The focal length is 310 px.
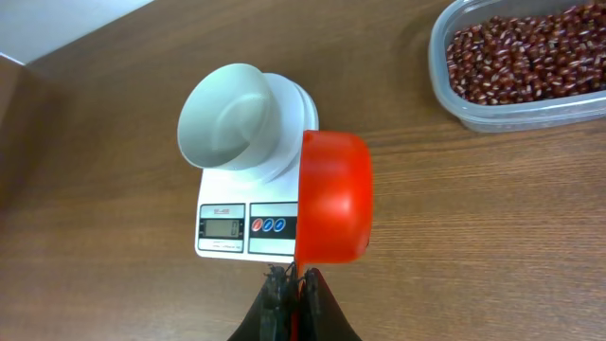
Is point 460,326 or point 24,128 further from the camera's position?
point 24,128

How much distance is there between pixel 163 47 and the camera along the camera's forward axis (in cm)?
56.6

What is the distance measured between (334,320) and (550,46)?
284 millimetres

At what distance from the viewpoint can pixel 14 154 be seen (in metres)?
0.708

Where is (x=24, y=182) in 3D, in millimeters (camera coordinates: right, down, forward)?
(-588, 26, 648)

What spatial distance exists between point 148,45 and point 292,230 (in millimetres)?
499

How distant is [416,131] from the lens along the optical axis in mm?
312

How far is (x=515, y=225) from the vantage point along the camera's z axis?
0.827ft

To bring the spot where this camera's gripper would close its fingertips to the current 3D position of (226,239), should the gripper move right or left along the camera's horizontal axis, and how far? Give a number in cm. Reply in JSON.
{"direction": "left", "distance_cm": 8.5}

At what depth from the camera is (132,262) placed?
43.6 cm

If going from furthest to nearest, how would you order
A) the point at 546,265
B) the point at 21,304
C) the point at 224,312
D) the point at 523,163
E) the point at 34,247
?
the point at 34,247 → the point at 21,304 → the point at 224,312 → the point at 523,163 → the point at 546,265

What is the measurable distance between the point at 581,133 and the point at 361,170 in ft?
0.866

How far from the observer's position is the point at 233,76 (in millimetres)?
345

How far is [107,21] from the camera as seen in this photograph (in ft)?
2.279

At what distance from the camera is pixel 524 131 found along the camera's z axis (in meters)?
0.269

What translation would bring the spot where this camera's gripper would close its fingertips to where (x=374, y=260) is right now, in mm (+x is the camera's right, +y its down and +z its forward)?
(71, 51, 199)

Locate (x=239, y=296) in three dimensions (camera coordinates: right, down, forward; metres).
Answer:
(-0.069, 0.143, 0.345)

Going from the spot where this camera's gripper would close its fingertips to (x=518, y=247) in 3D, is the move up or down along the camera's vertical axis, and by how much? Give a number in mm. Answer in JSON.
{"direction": "down", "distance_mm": 28}

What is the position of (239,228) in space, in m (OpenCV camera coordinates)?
(-0.070, 0.067, 0.350)

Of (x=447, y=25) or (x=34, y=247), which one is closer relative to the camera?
(x=447, y=25)

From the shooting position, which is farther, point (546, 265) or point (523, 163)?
point (523, 163)

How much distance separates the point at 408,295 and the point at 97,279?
446 mm

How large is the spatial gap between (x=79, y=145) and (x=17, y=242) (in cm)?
21.8

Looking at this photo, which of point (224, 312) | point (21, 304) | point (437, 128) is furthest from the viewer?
point (21, 304)

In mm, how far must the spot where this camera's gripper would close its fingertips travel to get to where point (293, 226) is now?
227

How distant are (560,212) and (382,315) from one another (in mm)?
168

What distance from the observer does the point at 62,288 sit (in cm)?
48.8
